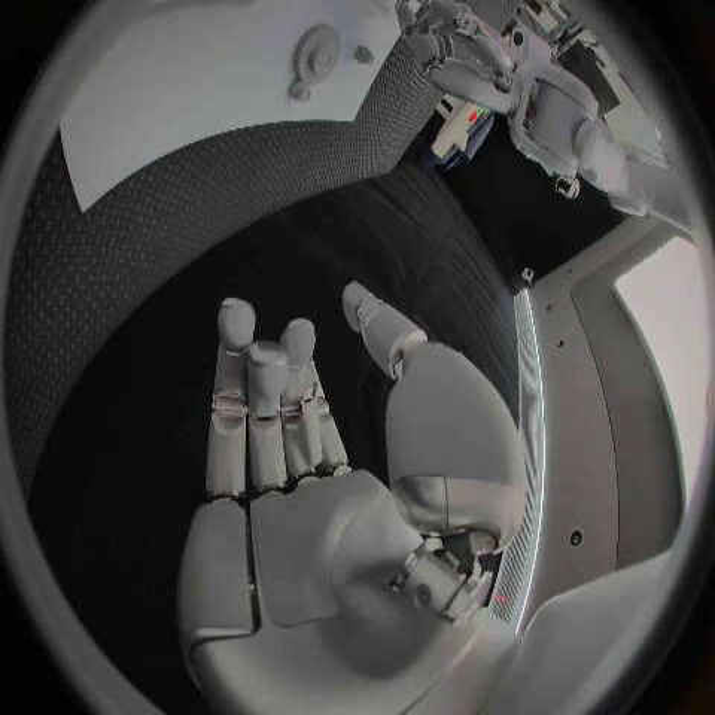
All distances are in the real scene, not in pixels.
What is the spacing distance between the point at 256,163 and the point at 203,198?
0.265 ft

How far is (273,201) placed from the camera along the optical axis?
294 millimetres

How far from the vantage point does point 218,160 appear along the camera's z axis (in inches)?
5.87

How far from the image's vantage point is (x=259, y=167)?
0.210 metres

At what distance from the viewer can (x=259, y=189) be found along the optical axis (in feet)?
0.802

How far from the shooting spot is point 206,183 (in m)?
0.159

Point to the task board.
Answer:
[179, 90]

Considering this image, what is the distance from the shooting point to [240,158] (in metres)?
0.173

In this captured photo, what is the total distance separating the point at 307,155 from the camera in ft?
0.875

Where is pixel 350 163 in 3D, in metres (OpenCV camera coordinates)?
(-0.003, -0.365, 0.387)

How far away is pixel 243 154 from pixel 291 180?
0.426 ft

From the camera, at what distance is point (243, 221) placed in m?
0.264

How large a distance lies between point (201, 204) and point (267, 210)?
14.1 centimetres

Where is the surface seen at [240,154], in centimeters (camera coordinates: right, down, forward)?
(-13.3, -19.3, 16.8)
